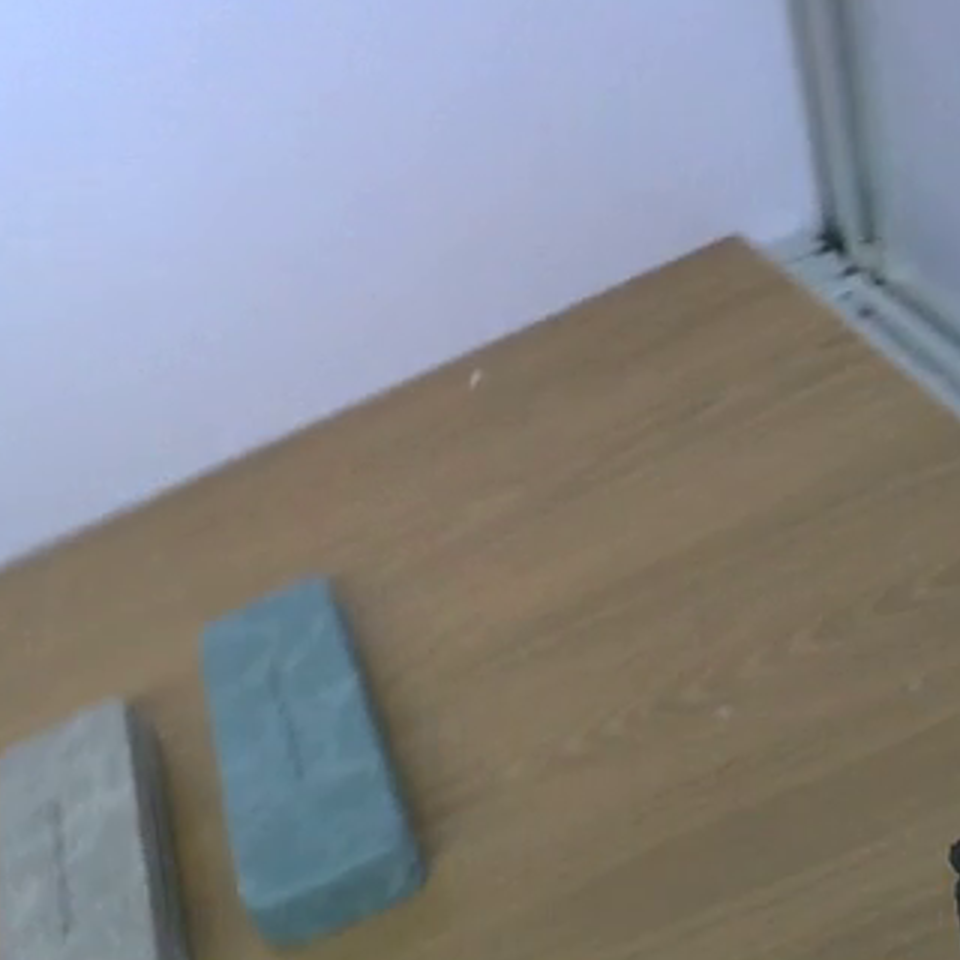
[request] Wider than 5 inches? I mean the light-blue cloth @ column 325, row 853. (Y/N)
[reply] N
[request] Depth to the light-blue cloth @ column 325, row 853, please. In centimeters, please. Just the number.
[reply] 41.7
